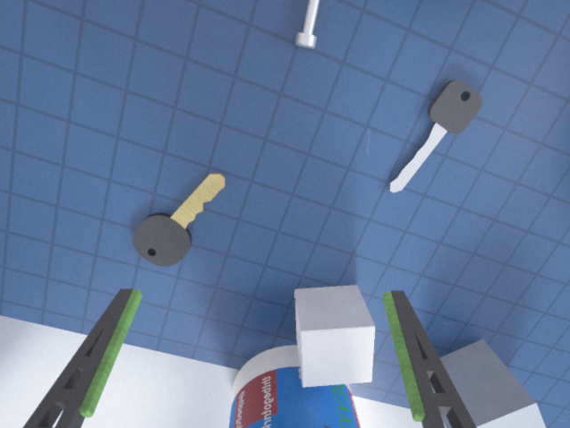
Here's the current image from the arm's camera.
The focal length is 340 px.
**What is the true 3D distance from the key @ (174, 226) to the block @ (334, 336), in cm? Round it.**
9

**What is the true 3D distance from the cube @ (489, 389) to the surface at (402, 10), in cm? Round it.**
18

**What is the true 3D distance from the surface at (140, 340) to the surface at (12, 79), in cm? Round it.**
13

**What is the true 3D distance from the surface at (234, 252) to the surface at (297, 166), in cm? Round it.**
5

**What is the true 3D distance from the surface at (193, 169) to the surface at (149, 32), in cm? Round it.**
5

